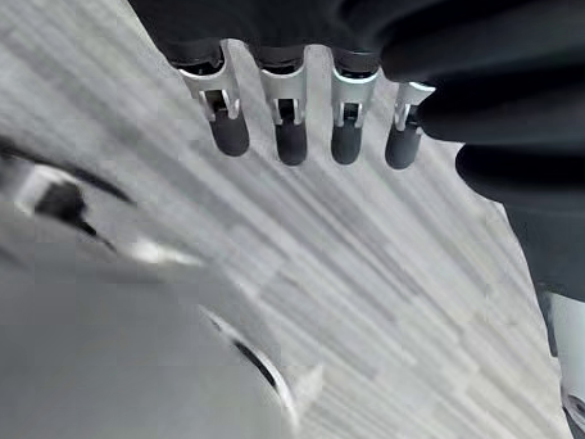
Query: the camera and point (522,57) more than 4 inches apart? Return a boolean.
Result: false
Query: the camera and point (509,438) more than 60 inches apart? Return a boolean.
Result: false
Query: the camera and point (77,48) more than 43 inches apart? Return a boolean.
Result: false
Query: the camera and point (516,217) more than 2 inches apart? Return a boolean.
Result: true
